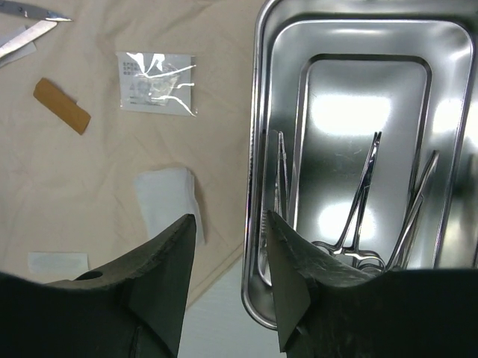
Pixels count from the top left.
Suppose you drive the end effector forward by 0.07 metres. Would you still come up short of the brown strip at x=47, y=93?

Yep

Give the straight-line distance between the scissors at x=50, y=19 and the tool tip.

0.252 metres

How far does the brown strip at x=47, y=93 sit to either side of the jaws?

Left: 0.171 metres

